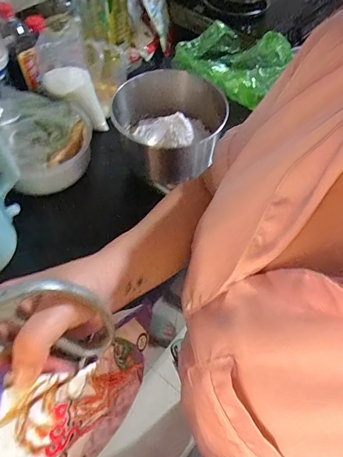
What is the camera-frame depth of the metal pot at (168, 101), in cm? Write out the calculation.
Opposite edges: (166, 69), (166, 193)
True span parallel to the image plane ≈ 25.0 cm
Span in the image = 193 − 69 = 124 px
Focal length ≈ 350 px
Distance from the camera = focal length × true span ÷ span in the image = 350 × 25.0 ÷ 124 = 70.6 cm
